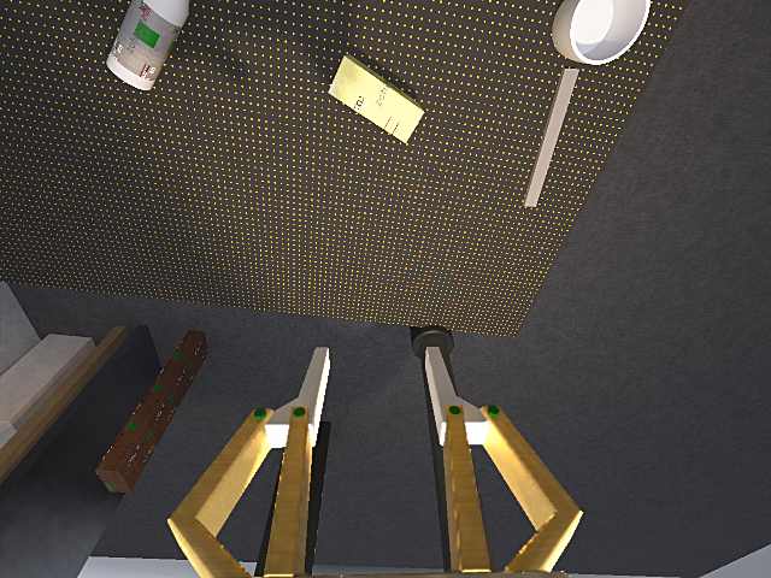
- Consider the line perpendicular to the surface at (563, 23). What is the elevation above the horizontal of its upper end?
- Roughly 3 degrees.
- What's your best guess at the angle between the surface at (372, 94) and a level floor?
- Roughly 0 degrees.
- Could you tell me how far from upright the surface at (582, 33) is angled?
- Roughly 90 degrees.
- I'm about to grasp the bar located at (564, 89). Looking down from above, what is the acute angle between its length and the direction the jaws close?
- Roughly 88 degrees.
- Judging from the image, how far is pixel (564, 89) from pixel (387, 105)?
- Roughly 9.8 in.
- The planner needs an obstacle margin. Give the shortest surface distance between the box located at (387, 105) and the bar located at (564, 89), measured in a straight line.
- Roughly 7.3 in.
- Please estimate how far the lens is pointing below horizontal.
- Roughly 54 degrees.
